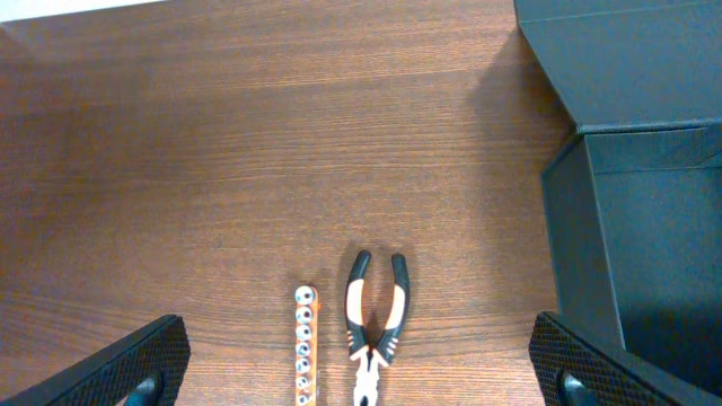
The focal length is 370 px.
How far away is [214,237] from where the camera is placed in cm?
36.1

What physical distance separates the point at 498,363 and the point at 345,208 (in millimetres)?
186

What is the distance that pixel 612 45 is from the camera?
0.327 metres

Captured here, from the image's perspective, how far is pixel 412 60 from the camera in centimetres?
38.7

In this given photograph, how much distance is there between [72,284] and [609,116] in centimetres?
50.4

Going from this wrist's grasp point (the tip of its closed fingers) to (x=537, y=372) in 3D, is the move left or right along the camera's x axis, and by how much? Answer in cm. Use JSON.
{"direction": "right", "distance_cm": 4.6}

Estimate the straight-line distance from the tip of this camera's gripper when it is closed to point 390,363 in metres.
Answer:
0.223

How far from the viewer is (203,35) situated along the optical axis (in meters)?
0.439

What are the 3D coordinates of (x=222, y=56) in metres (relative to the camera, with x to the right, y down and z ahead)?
(-0.162, -0.171, 0.425)

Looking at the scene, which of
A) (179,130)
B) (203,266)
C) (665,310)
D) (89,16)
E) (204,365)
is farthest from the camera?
(89,16)

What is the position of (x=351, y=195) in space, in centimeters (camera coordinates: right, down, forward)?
(-1.0, -0.8, 35.4)

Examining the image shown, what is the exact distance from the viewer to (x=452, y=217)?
0.334m

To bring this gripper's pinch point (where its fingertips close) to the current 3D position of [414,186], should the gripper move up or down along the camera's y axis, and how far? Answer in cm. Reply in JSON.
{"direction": "up", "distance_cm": 5.0}

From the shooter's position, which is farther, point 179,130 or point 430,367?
point 179,130

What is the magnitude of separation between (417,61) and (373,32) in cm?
6.4

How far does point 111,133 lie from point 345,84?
10.87 inches

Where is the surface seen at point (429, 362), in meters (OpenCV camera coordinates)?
(0.056, 0.131, 0.302)

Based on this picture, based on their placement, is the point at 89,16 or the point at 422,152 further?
the point at 89,16

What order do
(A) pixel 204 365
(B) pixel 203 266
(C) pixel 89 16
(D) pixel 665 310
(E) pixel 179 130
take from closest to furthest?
1. (D) pixel 665 310
2. (A) pixel 204 365
3. (B) pixel 203 266
4. (E) pixel 179 130
5. (C) pixel 89 16

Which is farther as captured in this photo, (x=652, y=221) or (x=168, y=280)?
(x=168, y=280)

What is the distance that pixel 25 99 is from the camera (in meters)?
0.450

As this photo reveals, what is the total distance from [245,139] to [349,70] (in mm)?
133

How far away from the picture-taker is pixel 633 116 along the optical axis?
0.836 feet

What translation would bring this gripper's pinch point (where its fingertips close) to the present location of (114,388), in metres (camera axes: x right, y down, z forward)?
(-0.045, 0.001, -0.027)

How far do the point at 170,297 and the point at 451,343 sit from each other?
0.264m

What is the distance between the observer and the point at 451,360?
0.300m

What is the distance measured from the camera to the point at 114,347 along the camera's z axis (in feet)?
0.240
